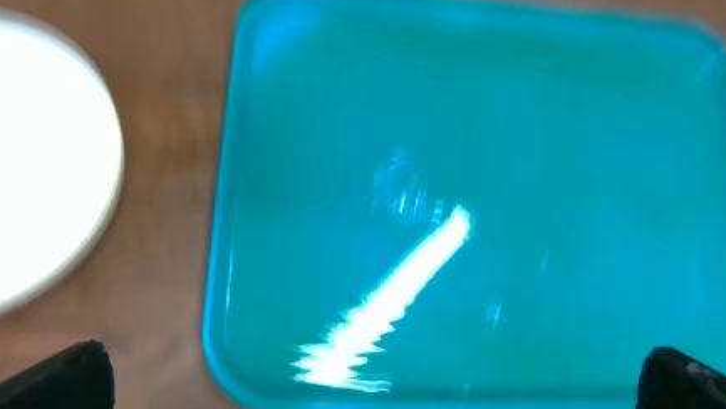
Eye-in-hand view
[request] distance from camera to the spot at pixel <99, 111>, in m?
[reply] 0.344 metres
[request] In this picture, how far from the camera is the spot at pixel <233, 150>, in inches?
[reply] 14.2 inches
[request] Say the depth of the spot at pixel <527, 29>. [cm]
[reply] 43.9 centimetres
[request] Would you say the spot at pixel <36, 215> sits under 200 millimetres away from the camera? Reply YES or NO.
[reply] NO
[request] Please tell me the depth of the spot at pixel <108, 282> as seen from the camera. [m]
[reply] 0.332 metres
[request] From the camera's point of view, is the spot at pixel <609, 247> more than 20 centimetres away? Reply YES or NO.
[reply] YES
